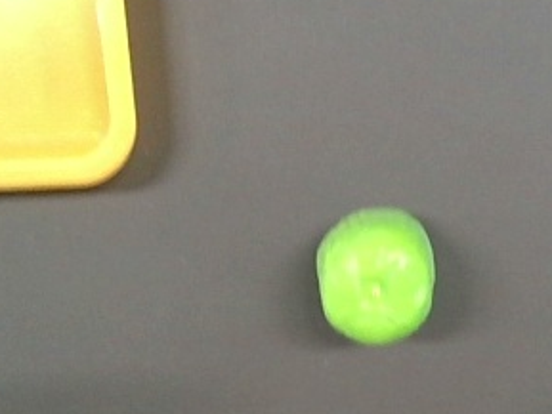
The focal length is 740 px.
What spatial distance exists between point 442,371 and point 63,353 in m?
0.243

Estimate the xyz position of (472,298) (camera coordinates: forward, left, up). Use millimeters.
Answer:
(453, -124, -58)

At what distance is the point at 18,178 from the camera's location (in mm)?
459

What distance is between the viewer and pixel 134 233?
47.3 centimetres

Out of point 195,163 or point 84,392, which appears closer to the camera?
point 195,163

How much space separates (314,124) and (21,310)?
0.220m

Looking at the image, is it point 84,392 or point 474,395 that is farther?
point 84,392

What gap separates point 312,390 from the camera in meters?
0.474

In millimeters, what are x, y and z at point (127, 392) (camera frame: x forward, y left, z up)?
(489, 96, -121)

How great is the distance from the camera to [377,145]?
0.446 metres

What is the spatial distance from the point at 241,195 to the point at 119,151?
0.075 metres

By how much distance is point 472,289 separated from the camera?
0.452 meters

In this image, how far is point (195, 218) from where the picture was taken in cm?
46.7

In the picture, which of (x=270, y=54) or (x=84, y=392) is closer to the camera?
(x=270, y=54)

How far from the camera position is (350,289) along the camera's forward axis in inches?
15.59

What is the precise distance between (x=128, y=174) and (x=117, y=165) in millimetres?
22

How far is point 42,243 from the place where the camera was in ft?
1.578

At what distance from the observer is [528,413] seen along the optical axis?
459 mm

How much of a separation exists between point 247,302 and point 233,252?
33mm

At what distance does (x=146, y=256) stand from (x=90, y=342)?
0.068 m

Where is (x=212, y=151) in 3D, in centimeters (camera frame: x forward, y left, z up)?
(45.9, 3.7, 3.3)
